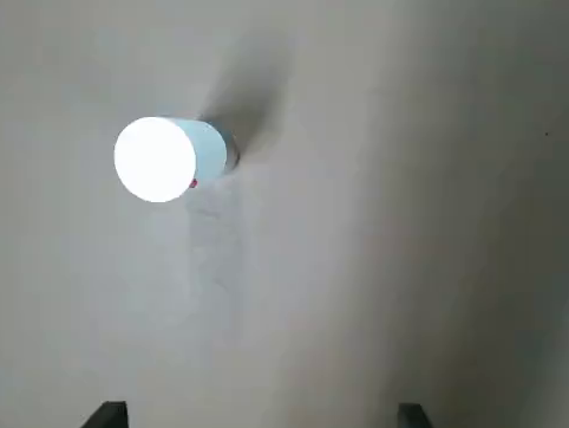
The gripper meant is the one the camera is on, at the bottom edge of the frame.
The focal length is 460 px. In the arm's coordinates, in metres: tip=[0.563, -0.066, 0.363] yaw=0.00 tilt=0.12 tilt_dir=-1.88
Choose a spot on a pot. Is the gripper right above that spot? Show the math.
Pot: pixel (161, 156)
Going straight down, the gripper lands at: (300, 228)
Gap right in the picture ≈ -0.092 m
Gap up in the picture ≈ 0.081 m
Picture right, in the arm's axes = (cos(yaw), sin(yaw)) = (cos(0.00), sin(0.00)) = (1.000, 0.000)
Picture up, in the arm's axes = (-sin(yaw), cos(yaw)) = (0.000, 1.000)
Move = gap right × picture right + gap up × picture up = -0.092 × (1.000, 0.000) + 0.081 × (0.000, 1.000) = (-0.092, 0.081) m
Target = tip + move = (0.563, -0.066) + (-0.092, 0.081) = (0.471, 0.015) m
Length of the move = √((-0.092)² + 0.081²) = 0.123 m
Lined up (within 0.02 m)? 0.123 ≥ 0.02, so no
